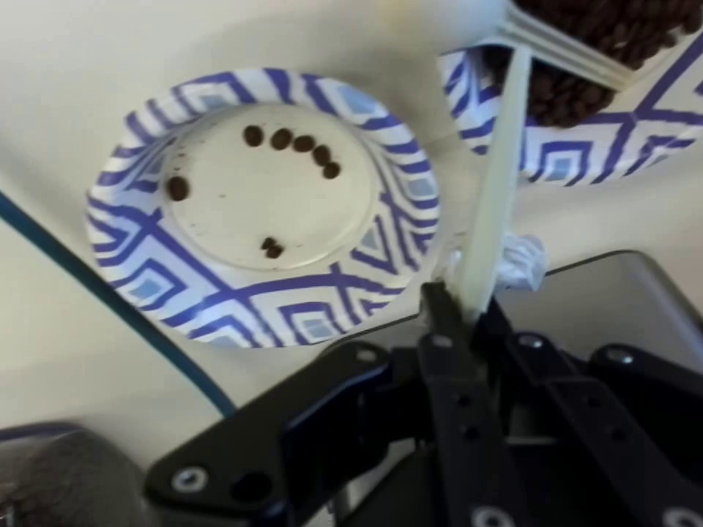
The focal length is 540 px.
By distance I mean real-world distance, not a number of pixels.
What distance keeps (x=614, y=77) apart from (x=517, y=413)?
0.17 meters

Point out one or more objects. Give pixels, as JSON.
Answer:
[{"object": "plastic knife", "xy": [497, 183]}]

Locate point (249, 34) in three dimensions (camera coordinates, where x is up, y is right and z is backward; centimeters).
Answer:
(8.9, -4.0, -20.9)

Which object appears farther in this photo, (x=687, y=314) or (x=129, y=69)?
(x=687, y=314)

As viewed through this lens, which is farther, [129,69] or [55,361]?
[55,361]

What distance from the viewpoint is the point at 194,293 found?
270mm

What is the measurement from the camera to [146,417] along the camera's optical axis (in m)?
0.38

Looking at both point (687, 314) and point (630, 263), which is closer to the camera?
point (687, 314)

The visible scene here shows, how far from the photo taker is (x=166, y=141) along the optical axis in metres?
0.21

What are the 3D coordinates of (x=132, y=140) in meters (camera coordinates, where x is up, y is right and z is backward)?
(0.044, -0.078, -0.192)

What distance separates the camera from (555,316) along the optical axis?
0.32m

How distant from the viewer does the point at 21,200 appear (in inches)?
9.42

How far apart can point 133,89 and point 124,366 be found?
0.19m

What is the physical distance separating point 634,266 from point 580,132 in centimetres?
13.2

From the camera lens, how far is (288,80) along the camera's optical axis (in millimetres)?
190

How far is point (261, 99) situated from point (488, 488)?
0.514 ft

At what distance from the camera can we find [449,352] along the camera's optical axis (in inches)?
4.85

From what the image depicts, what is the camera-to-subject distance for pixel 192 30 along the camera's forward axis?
20.4 cm
